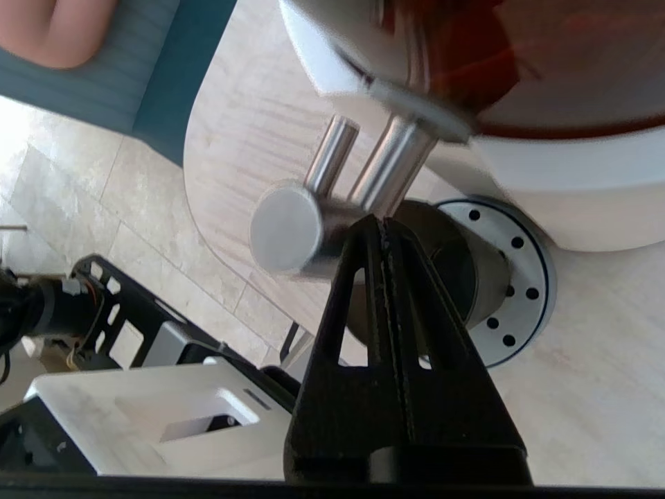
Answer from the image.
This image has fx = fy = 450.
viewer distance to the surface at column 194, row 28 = 105.1 centimetres
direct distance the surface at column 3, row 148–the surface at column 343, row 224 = 322.5 centimetres
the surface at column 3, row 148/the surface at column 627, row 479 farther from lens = the surface at column 3, row 148
